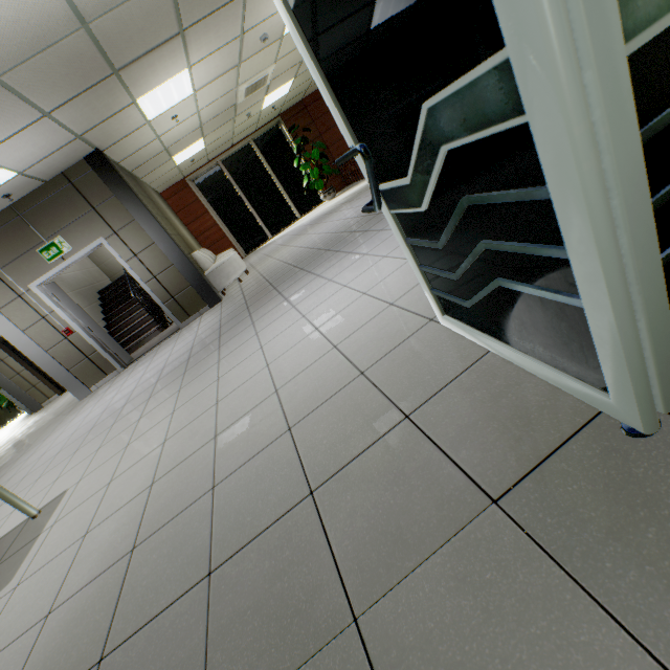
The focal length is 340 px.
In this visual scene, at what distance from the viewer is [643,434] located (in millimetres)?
876

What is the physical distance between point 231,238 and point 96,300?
16.2 ft

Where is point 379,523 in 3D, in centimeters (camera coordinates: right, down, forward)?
(15, 62, 109)

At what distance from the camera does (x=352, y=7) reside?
883 mm

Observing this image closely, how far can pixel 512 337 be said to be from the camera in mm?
1226

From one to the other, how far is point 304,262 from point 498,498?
192 inches

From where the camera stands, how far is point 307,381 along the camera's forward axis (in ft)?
7.04

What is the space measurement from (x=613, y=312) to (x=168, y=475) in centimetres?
241

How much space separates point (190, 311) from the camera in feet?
22.8

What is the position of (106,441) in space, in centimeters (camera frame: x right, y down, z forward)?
(-242, 113, 355)

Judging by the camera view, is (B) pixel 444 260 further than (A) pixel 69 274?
No

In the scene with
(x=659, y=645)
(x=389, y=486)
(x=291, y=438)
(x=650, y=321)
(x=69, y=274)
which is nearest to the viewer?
(x=659, y=645)

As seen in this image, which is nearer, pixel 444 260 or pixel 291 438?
pixel 444 260

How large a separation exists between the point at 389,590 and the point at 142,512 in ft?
5.56

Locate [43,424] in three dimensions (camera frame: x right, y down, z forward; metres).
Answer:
(-6.13, 1.88, 7.04)

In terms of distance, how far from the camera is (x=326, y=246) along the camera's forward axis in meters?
5.49

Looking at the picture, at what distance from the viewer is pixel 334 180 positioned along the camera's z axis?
1312cm

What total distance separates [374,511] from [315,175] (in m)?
12.0

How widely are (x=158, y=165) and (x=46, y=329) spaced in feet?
16.3

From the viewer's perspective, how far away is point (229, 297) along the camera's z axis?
22.4ft

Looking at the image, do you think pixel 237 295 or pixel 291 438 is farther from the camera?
pixel 237 295

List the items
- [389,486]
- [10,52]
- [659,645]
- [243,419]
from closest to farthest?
[659,645]
[389,486]
[243,419]
[10,52]

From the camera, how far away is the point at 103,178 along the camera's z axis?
591cm
